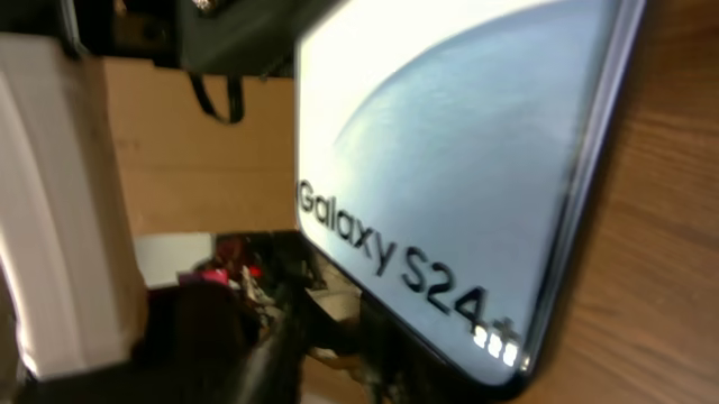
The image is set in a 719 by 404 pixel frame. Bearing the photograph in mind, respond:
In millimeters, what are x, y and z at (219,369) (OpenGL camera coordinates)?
(-88, -110, -234)

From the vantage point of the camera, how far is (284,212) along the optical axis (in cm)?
89.3

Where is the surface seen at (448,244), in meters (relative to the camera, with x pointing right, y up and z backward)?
(0.015, -0.007, -0.060)

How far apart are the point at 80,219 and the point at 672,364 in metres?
0.412

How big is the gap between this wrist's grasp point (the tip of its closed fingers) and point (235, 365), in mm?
178

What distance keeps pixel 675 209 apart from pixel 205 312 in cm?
35.6

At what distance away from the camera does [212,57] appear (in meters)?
0.094

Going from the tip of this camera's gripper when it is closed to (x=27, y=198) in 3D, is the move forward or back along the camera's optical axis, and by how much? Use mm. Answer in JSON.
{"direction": "forward", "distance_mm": 83}

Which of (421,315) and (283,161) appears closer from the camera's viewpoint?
(421,315)

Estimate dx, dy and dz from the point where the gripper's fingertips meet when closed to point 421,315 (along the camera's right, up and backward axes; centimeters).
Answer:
(1.2, 1.4, 2.9)

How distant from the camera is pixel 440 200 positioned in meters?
0.060

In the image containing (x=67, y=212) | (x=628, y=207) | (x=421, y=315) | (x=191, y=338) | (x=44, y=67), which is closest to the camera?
(x=421, y=315)

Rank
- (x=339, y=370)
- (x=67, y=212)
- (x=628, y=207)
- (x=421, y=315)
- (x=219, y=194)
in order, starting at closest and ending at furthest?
(x=421, y=315)
(x=67, y=212)
(x=628, y=207)
(x=339, y=370)
(x=219, y=194)

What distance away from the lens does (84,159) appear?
184 mm

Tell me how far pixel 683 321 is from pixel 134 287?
15.22 inches

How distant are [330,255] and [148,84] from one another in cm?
81.7

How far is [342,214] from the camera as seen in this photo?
82 millimetres

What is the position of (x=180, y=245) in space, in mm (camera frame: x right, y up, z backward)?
(-1672, -425, -3449)

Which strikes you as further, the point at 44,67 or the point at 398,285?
the point at 44,67

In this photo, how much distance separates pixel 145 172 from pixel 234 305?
0.628 m

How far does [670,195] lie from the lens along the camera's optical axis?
0.271 metres

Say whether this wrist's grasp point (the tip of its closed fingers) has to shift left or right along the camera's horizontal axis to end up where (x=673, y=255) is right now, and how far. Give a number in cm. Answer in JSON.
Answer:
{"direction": "right", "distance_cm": 23.9}

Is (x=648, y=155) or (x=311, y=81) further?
(x=648, y=155)

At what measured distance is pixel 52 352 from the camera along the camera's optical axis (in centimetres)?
20.4

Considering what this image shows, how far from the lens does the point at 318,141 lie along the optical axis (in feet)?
0.282

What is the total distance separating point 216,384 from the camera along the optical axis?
23.2 cm

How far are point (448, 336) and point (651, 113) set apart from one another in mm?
318
